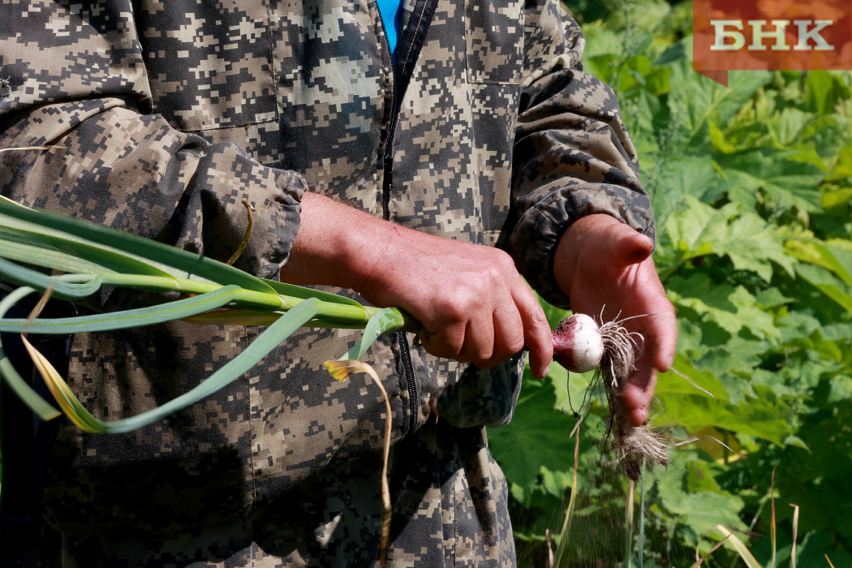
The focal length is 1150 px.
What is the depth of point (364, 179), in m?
0.806
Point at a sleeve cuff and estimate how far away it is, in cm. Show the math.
Location: (558, 220)
Opposite edges: (515, 262), (634, 191)
Size in pixels = √((634 - 515)² + (262 - 191)²) = 139 px
Physical size ≈ 10.5 cm
Distance = focal length × physical size / size in pixels = 1150 × 10.5 / 139 = 86.9 cm
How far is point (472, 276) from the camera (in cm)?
71.0
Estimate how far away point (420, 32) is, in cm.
80.7
